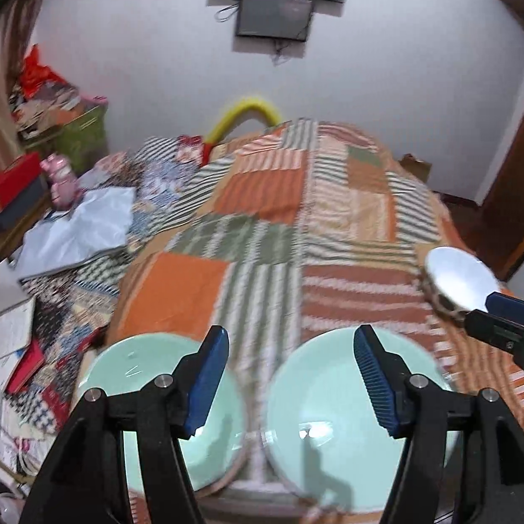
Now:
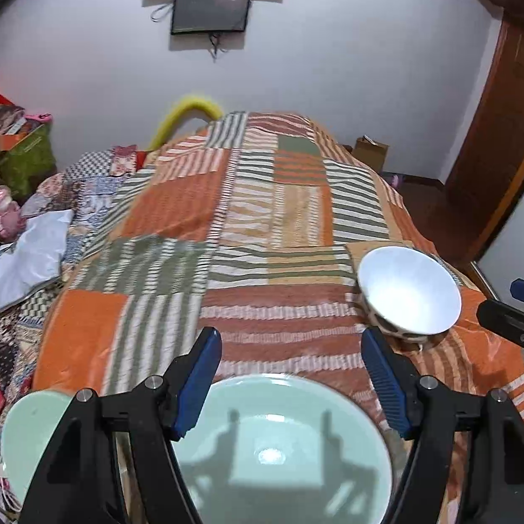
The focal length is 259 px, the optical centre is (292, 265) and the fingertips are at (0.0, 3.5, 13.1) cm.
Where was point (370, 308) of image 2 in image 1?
[434, 290]
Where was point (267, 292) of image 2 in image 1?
[355, 271]
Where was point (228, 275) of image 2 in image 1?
[320, 255]
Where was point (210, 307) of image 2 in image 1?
[310, 277]
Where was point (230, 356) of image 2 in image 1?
[332, 316]
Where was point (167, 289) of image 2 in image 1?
[268, 260]
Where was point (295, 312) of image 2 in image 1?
[378, 289]
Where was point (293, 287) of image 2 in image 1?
[375, 270]
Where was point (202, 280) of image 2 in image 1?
[298, 257]
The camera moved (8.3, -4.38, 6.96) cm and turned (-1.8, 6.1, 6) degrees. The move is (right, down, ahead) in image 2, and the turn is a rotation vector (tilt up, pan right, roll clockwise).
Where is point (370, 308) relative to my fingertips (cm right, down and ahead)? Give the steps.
Match in image 1: (434, 290)
Lens distortion: significant, but it mostly cancels in the depth
Corrected for the turn = (434, 290) rotated by (1.8, -6.1, -6) degrees = (401, 268)
Shift in y = 268 - 308 = -40 px
Pixels from centre = 268 - 265 = 3 px
Depth = (focal length * move down - pixels from centre * move ahead) / shift = (259 * (-4.38) - 3 * 6.96) / (-40) = (-1134.42 - 20.88) / (-40) = -1155.3 / (-40) = 28.9 cm
Right of the camera: about 9.0 cm
Down from the camera: about 5.1 cm
From the fingertips = (right, down, depth) - fingertips = (9.0, 5.1, 28.9) - (0.0, 3.5, 13.1) = (9.0, 1.6, 15.8) cm
Between the fingers? no
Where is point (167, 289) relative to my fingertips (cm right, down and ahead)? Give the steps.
Match in image 1: (268, 260)
Lens distortion: too large to triangulate
Estimated depth: about 30.0 cm
Right of the camera: about -15.9 cm
Down from the camera: about 3.1 cm
From the fingertips = (right, down, depth) - fingertips = (-15.9, 3.1, 30.0) - (0.0, 3.5, 13.1) = (-15.9, -0.4, 16.9) cm
Between the fingers? no
